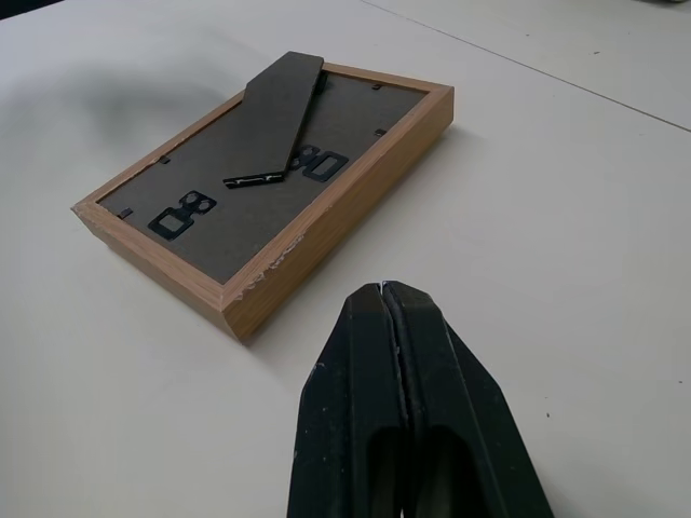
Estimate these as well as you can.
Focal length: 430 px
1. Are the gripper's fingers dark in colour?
Yes, they are dark.
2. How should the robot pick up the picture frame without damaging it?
Grip it gently by its edge.
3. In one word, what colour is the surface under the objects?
White
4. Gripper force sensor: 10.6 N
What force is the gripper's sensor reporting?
The gripper's sensor is reporting a force of 10.6 N.
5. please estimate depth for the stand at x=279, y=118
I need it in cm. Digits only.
21.3
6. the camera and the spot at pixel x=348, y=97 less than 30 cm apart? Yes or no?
Yes
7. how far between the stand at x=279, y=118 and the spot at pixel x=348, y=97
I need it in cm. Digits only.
3.8
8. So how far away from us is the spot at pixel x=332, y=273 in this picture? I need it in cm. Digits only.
17.8
